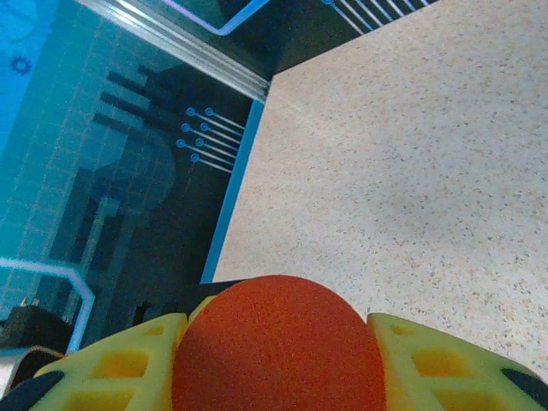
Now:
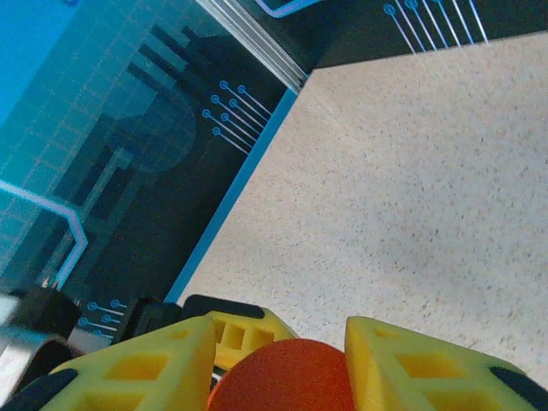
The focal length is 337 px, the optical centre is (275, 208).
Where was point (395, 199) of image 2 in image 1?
[378, 177]
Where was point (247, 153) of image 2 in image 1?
[230, 171]
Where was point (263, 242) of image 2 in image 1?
[264, 253]
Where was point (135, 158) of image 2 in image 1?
[122, 203]
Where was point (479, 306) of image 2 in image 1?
[484, 259]
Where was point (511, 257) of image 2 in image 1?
[503, 203]
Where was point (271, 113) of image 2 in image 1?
[244, 127]
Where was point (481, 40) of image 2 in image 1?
[422, 6]
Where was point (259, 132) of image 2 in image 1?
[236, 148]
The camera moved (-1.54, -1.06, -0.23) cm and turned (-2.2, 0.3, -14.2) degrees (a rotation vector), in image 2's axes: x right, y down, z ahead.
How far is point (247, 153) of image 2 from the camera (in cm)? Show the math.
In image 1: (230, 171)
Lens distortion: small
Corrected for the turn = (230, 171) rotated by (2.2, -0.3, 14.2) degrees = (240, 148)
Shift in x = 240 - 247 = -7 px, too small to triangulate
Depth ≈ 79.3 cm
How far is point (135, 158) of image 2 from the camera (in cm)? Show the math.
In image 1: (122, 203)
Lens distortion: small
Corrected for the turn = (122, 203) rotated by (2.2, -0.3, 14.2) degrees = (127, 152)
Shift in x = 127 - 135 = -8 px, too small to triangulate
Depth ≈ 66.3 cm
